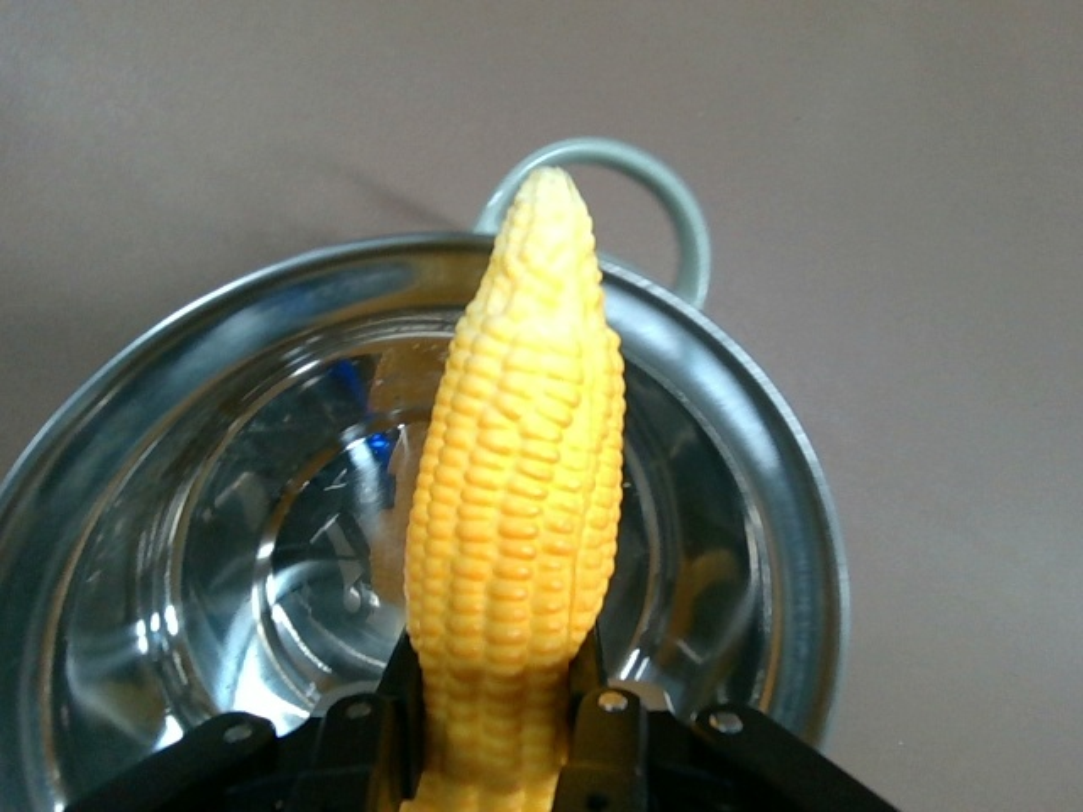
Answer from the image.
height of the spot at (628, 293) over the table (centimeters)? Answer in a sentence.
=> Measured up from the table, the spot at (628, 293) is at 13.4 centimetres.
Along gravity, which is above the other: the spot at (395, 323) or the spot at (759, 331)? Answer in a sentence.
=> The one that's higher is the spot at (395, 323).
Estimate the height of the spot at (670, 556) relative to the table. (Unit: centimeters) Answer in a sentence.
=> Relative to the table, the height of the spot at (670, 556) is 7.5 centimetres.
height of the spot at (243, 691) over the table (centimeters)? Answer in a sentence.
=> Measured up from the table, the spot at (243, 691) is at 6.7 centimetres.
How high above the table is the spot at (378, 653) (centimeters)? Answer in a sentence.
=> The spot at (378, 653) is 5.2 centimetres above the table.
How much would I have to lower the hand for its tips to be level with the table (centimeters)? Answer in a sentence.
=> To bring its tips level with the table, the hand must descend 14.5 centimetres.
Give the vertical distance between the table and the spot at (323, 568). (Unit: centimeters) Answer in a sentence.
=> Relative to the table, the height of the spot at (323, 568) is 4.8 centimetres.
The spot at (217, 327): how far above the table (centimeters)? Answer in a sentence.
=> The spot at (217, 327) is 13.0 centimetres above the table.
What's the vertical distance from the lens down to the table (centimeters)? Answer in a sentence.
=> The camera is 30.0 centimetres above the table.
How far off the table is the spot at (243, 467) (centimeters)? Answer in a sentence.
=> The spot at (243, 467) is 6.2 centimetres above the table.
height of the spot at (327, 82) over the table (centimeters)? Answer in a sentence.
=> The spot at (327, 82) is 0.0 centimetres above the table.
